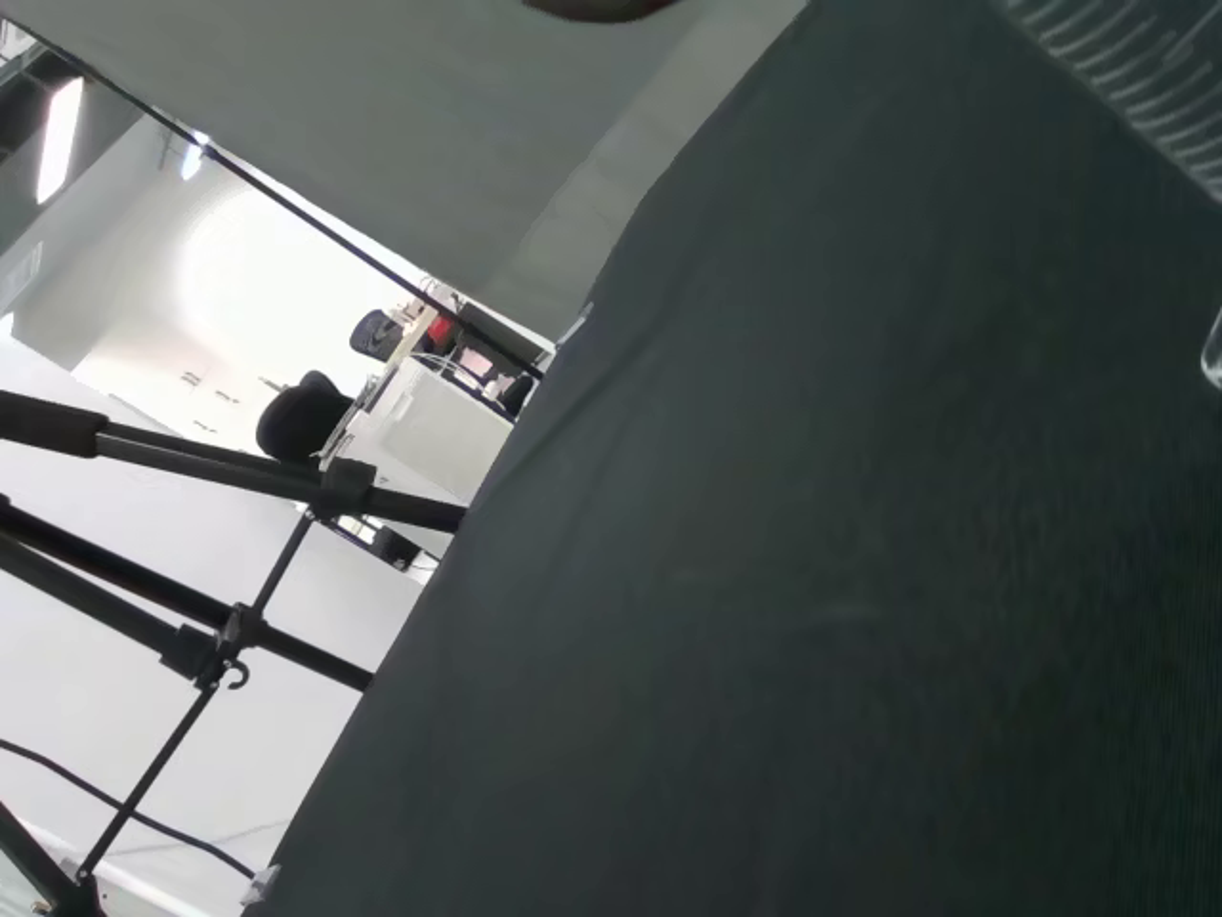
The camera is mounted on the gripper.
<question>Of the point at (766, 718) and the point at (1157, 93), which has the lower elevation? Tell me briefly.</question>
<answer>The one that's lower is the point at (766, 718).</answer>
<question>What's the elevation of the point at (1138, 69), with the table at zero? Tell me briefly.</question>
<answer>The point at (1138, 69) is 48 millimetres above the table.</answer>
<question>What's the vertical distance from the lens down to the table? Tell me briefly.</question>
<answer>The camera is 100 millimetres above the table.</answer>
